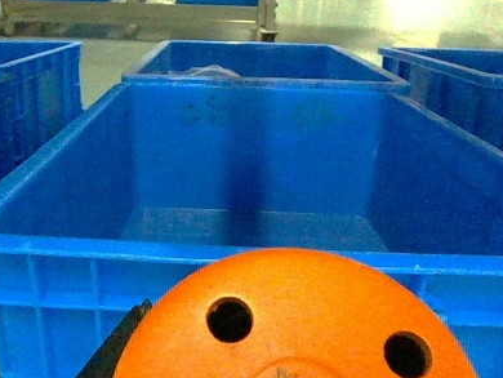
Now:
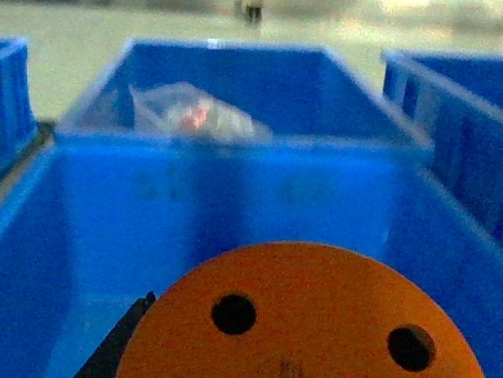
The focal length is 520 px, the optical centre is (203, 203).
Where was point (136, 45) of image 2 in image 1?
[171, 43]
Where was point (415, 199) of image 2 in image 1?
[396, 113]
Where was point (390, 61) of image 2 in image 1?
[386, 52]
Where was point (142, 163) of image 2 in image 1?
[189, 93]
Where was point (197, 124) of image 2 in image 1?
hidden
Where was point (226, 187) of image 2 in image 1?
[252, 113]
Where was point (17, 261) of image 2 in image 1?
[107, 139]
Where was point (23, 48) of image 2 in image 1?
[78, 47]
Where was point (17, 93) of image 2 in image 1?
[73, 83]
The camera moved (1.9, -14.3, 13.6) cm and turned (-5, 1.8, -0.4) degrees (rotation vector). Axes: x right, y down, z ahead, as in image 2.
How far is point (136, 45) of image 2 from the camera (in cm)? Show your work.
In image 1: (171, 43)
Lens distortion: small
Without the rotation = (171, 43) rotated by (5, -1.8, 0.4) degrees = (155, -9)
Shift in y = -9 − 45 = -54 px
Pixels from centre = -9 − 203 = -212 px
Depth = (focal length × move down − pixels from centre × move ahead) ÷ shift = (520 × (-14.3) − (-212) × 13.6) ÷ (-54) = (-7436 − (-2883.2)) ÷ (-54) = -4552.8 ÷ (-54) = 84.3 cm
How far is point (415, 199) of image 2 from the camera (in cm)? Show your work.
In image 1: (396, 113)
Lens distortion: small
Without the rotation = (396, 113) rotated by (5, -1.8, 0.4) degrees = (382, 68)
Shift in y = 68 − 199 = -131 px
Pixels from centre = 68 − 203 = -135 px
Depth = (focal length × move down − pixels from centre × move ahead) ÷ shift = (520 × (-14.3) − (-135) × 13.6) ÷ (-131) = (-7436 − (-1836)) ÷ (-131) = -5600 ÷ (-131) = 42.7 cm
